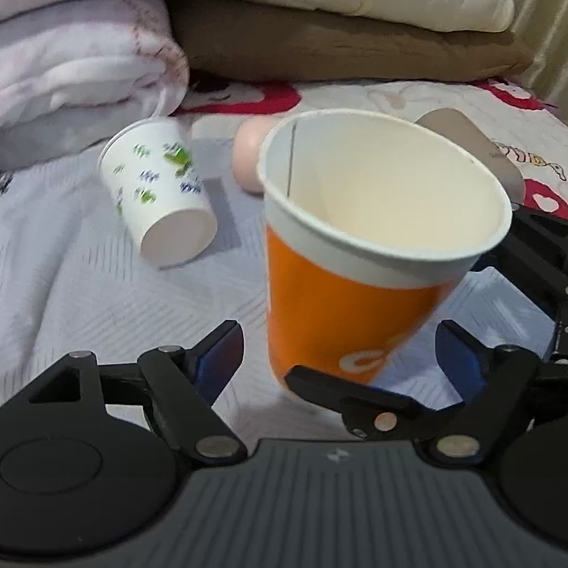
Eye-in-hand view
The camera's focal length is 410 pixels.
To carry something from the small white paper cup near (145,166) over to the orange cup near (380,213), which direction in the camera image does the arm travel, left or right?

Right

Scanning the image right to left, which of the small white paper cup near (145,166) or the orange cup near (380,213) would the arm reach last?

The small white paper cup

